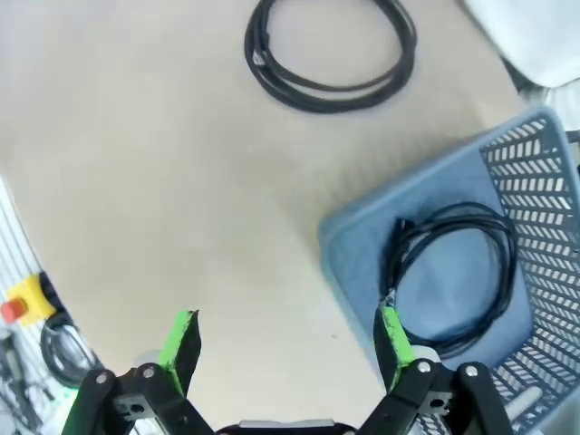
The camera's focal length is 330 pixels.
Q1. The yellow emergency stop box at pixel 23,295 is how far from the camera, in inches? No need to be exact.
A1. 16

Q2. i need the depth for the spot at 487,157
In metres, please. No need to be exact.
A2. 0.30

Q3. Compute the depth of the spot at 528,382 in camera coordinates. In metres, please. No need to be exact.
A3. 0.28

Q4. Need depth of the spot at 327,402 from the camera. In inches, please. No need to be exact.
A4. 13

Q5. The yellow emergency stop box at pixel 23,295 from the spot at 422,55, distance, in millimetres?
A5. 661

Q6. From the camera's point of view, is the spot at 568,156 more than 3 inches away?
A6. Yep.

